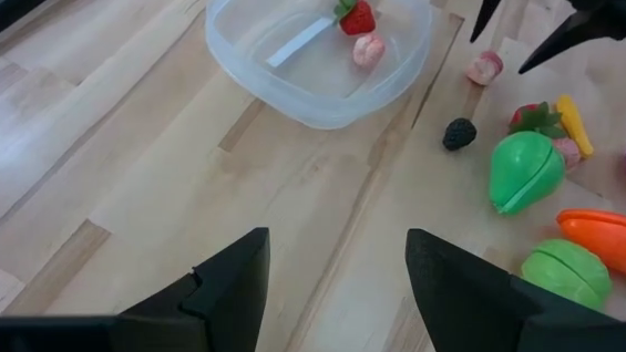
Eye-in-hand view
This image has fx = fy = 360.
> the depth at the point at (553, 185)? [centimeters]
Maybe 25.8 cm.
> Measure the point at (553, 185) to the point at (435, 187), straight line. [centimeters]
Estimated: 8.0 cm.
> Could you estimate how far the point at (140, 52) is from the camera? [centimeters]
The point at (140, 52) sits about 31.6 cm away.
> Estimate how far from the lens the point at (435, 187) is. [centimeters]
28.4 cm or so.
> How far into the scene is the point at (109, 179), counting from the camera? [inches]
Estimated at 10.2 in.
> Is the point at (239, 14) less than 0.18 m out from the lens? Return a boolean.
False
